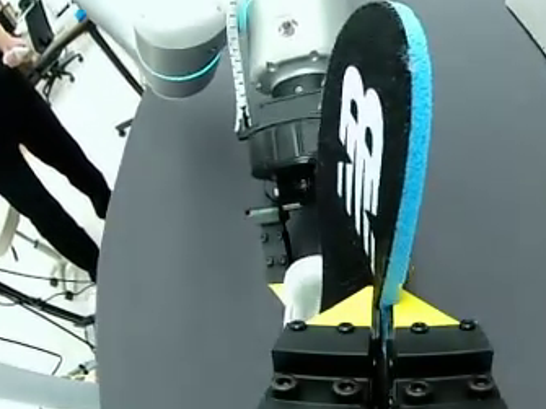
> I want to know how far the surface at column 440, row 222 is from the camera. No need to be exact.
Its depth is about 30 centimeters.
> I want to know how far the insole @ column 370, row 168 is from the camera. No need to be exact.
Its depth is about 9 centimeters.
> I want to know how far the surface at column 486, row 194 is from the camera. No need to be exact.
Its depth is about 29 centimeters.
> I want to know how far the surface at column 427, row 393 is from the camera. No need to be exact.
Its depth is about 6 centimeters.
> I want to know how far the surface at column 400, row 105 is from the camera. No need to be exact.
Its depth is about 7 centimeters.
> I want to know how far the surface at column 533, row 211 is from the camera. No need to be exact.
Its depth is about 26 centimeters.
